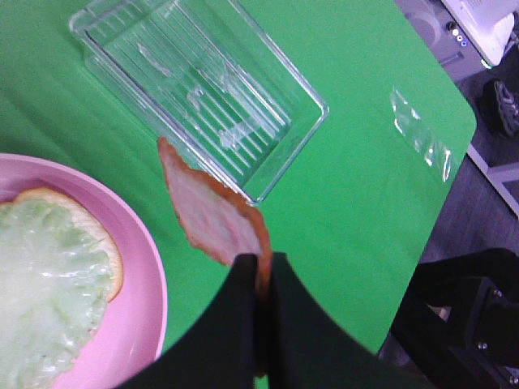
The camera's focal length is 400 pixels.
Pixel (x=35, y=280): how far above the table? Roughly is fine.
approximately 32 mm
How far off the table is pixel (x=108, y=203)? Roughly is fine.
approximately 24 mm
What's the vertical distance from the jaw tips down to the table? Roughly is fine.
approximately 217 mm
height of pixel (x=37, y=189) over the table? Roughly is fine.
approximately 24 mm
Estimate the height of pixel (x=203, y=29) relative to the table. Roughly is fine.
approximately 0 mm
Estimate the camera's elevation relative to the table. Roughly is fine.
approximately 324 mm
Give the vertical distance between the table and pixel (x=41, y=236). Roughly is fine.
approximately 29 mm
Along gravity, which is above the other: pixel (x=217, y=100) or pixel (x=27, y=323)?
pixel (x=27, y=323)
